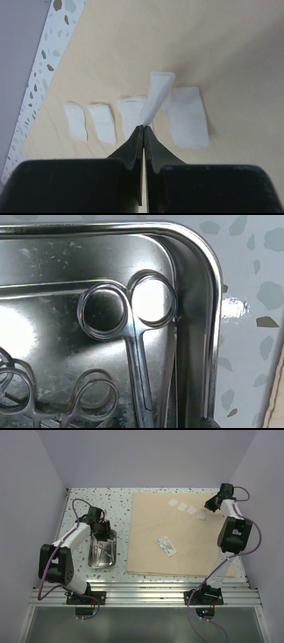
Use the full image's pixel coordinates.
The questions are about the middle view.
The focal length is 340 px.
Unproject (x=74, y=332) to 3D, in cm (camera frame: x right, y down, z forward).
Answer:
(-3.6, 0.7, 19.0)

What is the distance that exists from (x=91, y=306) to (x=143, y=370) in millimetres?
49

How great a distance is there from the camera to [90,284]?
0.184m

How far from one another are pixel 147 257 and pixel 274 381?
125 mm

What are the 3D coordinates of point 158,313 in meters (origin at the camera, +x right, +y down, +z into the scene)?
(0.010, -0.004, 0.196)

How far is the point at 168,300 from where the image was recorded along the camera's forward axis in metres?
0.195

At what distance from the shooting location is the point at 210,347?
0.162 m

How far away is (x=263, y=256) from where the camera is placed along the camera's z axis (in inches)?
7.90

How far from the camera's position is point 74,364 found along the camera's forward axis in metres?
0.196

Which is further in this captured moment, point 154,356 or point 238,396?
point 238,396

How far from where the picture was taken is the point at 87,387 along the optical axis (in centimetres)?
20.1

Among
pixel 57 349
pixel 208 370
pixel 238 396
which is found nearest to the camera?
pixel 208 370

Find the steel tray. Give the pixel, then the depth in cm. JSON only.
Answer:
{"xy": [215, 317], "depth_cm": 15.6}

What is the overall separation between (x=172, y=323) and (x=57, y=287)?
6.5 cm

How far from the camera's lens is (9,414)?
0.635 ft

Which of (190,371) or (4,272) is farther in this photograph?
(190,371)

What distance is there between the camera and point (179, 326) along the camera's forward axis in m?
0.199

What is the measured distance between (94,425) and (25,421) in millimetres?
39
